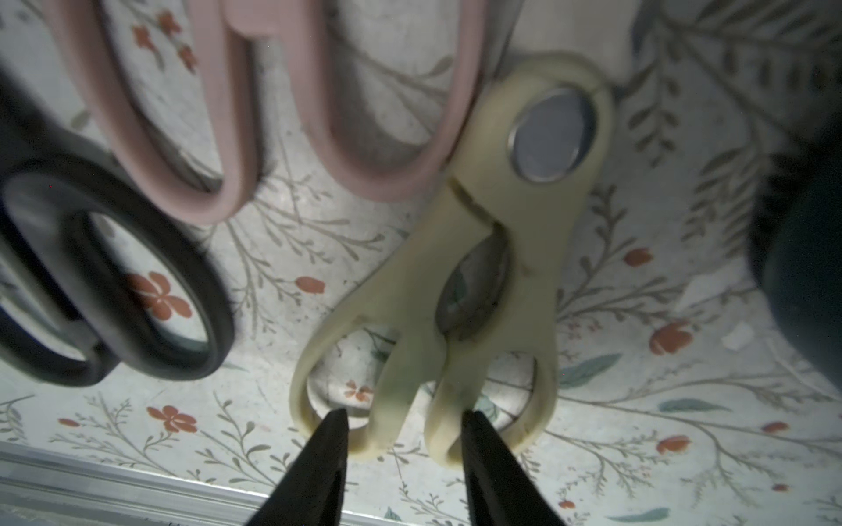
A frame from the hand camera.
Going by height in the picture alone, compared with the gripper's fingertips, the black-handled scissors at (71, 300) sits higher.
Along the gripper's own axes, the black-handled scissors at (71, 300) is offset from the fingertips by 9.8 cm left, 3.9 cm up and 0.8 cm forward.
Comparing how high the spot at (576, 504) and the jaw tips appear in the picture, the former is lower.
